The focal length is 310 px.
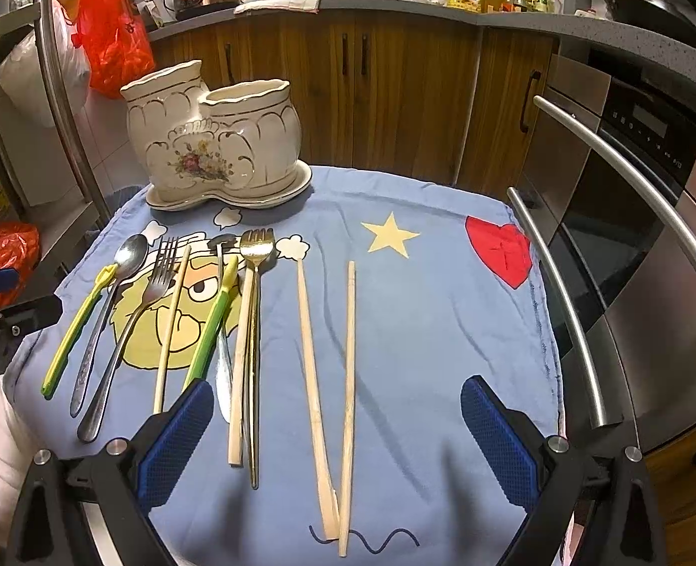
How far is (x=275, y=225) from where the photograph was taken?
0.910 feet

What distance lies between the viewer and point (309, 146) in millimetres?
1084

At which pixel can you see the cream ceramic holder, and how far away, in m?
(213, 143), 0.223 m

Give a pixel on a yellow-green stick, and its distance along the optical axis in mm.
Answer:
[76, 324], 182 mm

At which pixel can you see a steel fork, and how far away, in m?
(131, 329), 0.191 m

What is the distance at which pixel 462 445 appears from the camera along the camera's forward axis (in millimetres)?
145

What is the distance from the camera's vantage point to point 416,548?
107mm

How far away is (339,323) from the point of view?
203 millimetres

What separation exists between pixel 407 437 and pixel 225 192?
263 mm

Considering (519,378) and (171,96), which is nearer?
(519,378)

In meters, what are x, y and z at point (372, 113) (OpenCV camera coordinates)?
(0.092, -0.596, 0.965)

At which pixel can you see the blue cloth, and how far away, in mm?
(438,319), 207 mm

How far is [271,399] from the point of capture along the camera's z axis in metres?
0.17

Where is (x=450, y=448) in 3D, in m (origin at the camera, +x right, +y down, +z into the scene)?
(0.057, 0.090, 0.145)

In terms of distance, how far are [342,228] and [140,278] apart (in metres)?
0.19

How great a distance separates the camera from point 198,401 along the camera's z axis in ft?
0.31

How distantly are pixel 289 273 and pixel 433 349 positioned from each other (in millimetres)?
120

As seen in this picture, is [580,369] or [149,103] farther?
[580,369]

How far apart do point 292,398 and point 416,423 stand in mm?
72

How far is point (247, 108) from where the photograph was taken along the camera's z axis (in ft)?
0.68

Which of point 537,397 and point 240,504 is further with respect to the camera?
point 537,397

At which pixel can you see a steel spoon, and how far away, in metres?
(108, 309), 0.202 metres

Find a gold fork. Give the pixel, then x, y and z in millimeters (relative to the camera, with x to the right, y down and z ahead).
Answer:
[254,329], at (-61, 30, 195)
